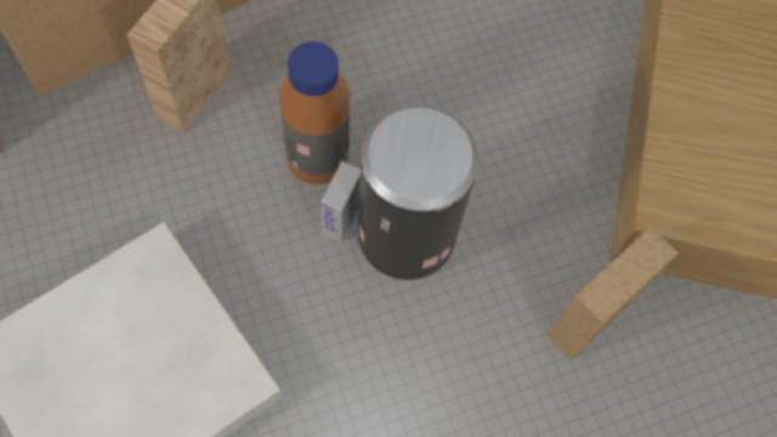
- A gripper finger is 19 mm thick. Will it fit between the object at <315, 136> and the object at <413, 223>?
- yes
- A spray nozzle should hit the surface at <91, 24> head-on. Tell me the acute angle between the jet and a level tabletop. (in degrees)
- 0 deg
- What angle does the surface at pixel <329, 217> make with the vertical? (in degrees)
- 0 deg
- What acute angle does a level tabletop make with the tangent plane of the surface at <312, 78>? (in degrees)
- 2 deg
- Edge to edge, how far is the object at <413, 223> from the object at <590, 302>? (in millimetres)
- 81 mm
